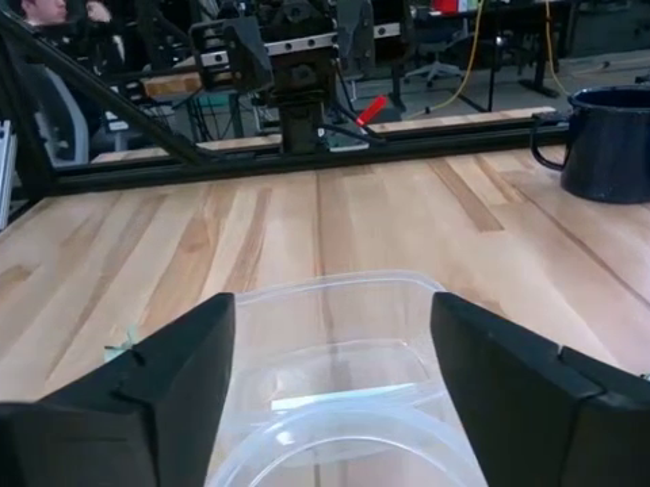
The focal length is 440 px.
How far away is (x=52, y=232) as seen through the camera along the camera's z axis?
477mm

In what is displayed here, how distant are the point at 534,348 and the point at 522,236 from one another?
33.9cm

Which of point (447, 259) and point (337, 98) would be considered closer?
point (447, 259)

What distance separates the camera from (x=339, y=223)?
1.430 ft

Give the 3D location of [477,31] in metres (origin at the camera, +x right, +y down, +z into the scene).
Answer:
(1.091, -1.522, 3.197)

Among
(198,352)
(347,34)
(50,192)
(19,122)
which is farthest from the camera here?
(50,192)

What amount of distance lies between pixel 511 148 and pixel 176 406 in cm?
58.7

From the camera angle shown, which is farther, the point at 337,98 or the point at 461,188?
the point at 337,98

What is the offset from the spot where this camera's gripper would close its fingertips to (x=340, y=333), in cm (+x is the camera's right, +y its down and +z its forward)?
(0.5, 4.2, 18.9)

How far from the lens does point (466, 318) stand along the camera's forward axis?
9.1 centimetres

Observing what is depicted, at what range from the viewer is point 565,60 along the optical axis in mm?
3741

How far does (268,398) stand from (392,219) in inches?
9.22

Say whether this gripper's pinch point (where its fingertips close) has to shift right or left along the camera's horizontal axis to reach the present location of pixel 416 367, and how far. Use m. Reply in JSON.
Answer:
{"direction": "right", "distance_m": 0.050}

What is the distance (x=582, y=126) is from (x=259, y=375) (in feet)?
1.213

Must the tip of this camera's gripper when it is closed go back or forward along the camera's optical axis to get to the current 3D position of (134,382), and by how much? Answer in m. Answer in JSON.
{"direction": "back", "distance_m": 0.048}

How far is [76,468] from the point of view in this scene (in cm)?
4.2

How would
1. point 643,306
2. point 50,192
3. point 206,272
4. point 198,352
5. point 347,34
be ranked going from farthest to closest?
point 50,192 → point 206,272 → point 347,34 → point 643,306 → point 198,352

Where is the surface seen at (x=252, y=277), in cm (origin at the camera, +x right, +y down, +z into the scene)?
(-6.1, 2.9, 36.6)

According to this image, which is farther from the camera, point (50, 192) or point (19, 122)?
point (50, 192)

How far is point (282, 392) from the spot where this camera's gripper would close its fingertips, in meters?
0.166

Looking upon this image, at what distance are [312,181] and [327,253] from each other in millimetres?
170

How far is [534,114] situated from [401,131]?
17.7 centimetres

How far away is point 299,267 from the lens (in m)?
0.373

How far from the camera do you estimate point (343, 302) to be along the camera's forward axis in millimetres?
328

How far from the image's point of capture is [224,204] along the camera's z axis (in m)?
0.499

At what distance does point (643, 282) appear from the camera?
1.054 feet

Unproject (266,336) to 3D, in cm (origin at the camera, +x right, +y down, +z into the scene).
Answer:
(-4.1, 6.3, 30.1)
